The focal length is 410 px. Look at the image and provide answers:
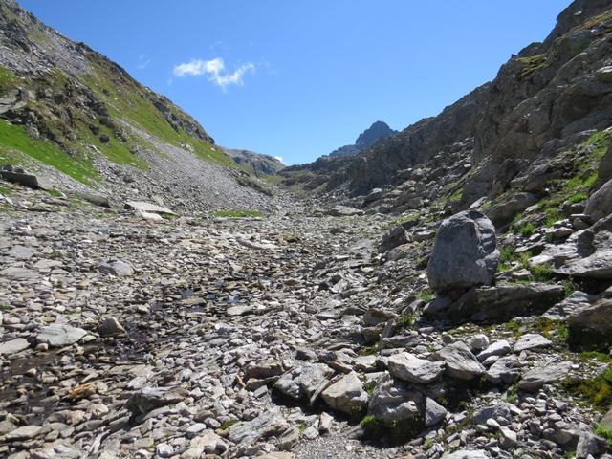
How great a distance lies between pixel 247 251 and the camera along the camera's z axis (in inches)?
1314

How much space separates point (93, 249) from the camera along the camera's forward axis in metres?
26.1

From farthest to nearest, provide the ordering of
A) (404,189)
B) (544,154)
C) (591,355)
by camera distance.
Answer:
(404,189) → (544,154) → (591,355)

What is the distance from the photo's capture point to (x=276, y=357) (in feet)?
41.7

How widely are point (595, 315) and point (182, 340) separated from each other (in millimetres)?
13407

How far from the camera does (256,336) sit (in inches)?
590

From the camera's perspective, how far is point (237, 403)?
33.8 feet

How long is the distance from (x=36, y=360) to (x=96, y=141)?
64.1m

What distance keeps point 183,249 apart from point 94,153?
42.0 m

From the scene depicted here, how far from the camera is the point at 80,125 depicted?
70000 millimetres

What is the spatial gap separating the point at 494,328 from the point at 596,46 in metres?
37.2

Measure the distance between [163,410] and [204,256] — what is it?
782 inches

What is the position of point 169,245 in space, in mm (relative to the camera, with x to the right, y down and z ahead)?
(-10058, 1165, 30469)

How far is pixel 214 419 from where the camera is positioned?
9.60 metres

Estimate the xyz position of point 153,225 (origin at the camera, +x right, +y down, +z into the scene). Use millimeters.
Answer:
(-13405, -378, 36281)

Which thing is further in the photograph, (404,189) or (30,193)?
(404,189)

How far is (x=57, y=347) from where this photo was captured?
15008mm

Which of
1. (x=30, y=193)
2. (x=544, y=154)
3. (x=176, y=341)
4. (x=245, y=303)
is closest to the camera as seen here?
(x=176, y=341)

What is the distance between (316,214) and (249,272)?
147ft

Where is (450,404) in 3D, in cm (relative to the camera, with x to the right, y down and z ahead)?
(278, 337, 792)

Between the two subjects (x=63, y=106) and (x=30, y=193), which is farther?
(x=63, y=106)

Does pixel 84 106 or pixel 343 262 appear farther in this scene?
pixel 84 106

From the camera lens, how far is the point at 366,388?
9.30 m
